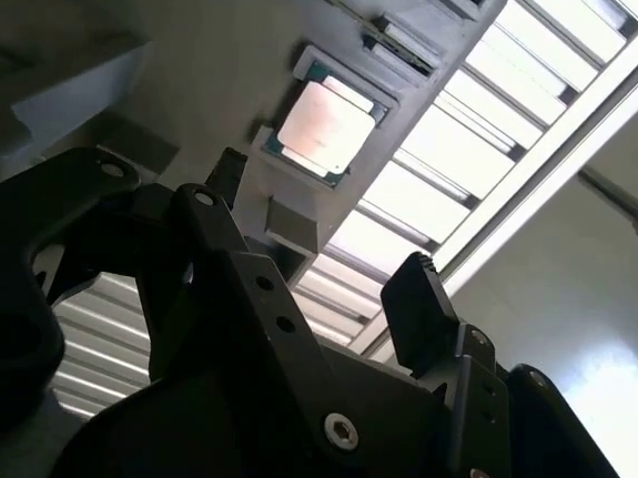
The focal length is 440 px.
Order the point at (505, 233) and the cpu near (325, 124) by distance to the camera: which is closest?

The nearer one is the cpu near (325, 124).

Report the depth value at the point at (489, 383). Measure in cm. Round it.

Its depth is about 9 cm.

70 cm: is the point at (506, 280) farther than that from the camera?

yes

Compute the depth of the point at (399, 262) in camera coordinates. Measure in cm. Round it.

I'd say 31 cm.

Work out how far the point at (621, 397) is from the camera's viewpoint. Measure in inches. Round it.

I'd say 59 in.

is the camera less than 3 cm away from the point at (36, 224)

no

